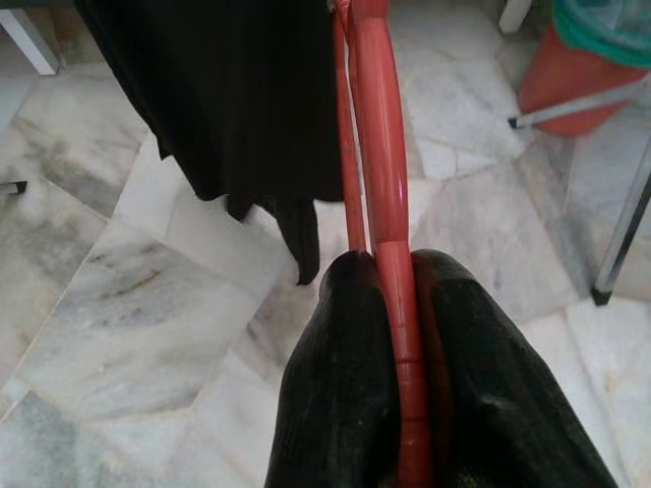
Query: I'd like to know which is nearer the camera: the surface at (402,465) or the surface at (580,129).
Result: The surface at (402,465).
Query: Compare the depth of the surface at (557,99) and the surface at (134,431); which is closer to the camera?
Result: The surface at (134,431).
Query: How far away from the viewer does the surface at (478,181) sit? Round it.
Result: Approximately 35 in.
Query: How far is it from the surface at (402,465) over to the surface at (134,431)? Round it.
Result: Approximately 29 in.
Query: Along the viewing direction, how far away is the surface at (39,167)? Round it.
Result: Approximately 35 in.
